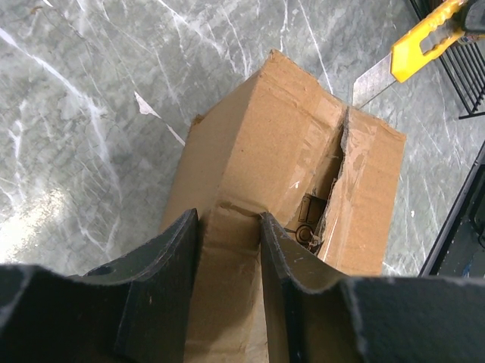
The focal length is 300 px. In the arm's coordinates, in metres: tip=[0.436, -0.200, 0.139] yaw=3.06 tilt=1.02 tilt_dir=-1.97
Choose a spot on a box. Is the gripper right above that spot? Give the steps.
Box: at (263, 151)
Where the gripper would land: (229, 218)
Gap right in the image: about 0.011 m
Gap up in the image: about 0.033 m
Image right, in the arm's axes = (cos(yaw), sin(yaw)) = (cos(3.06), sin(3.06)) = (-0.997, 0.082)
Image up, in the arm's axes = (-sin(yaw), cos(yaw)) = (-0.082, -0.997)
Move = gap right * image right + gap up * image up = 0.011 * (-0.997, 0.082) + 0.033 * (-0.082, -0.997) = (-0.014, -0.032) m
Goal = tip + move = (0.436, -0.200) + (-0.014, -0.032) = (0.422, -0.232) m
Distance to move = sqrt((-0.014)^2 + (-0.032)^2) = 0.035 m
Lined up (within 0.02 m)? 0.035 >= 0.02, so no
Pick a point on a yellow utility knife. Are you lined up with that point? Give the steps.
Yellow utility knife: at (438, 30)
Where the gripper would land: (229, 218)
Gap right in the image: about 0.103 m
Gap up in the image: about 0.103 m
Image right, in the arm's axes = (cos(yaw), sin(yaw)) = (cos(3.06), sin(3.06)) = (-0.997, 0.082)
Image up, in the arm's axes = (-sin(yaw), cos(yaw)) = (-0.082, -0.997)
Move = gap right * image right + gap up * image up = 0.103 * (-0.997, 0.082) + 0.103 * (-0.082, -0.997) = (-0.111, -0.094) m
Goal = tip + move = (0.436, -0.200) + (-0.111, -0.094) = (0.325, -0.294) m
Distance to move = sqrt((-0.111)^2 + (-0.094)^2) = 0.145 m
Lined up (within 0.02 m)? 0.145 >= 0.02, so no
